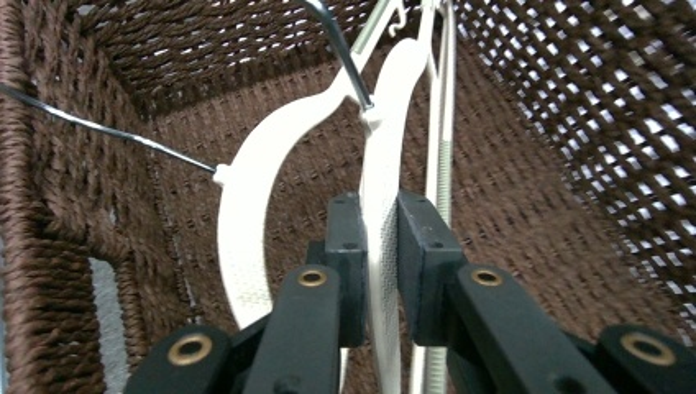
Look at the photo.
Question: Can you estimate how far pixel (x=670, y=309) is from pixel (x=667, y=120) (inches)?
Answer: 4.3 in

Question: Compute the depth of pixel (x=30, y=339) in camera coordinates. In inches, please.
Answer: 3.6 in

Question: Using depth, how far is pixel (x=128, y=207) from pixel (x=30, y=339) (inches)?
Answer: 3.4 in

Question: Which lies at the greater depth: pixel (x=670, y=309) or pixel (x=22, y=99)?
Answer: pixel (x=670, y=309)

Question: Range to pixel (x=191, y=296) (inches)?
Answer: 7.9 in

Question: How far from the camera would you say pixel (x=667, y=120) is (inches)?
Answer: 6.6 in

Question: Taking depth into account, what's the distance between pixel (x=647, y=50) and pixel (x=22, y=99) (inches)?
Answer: 10.1 in

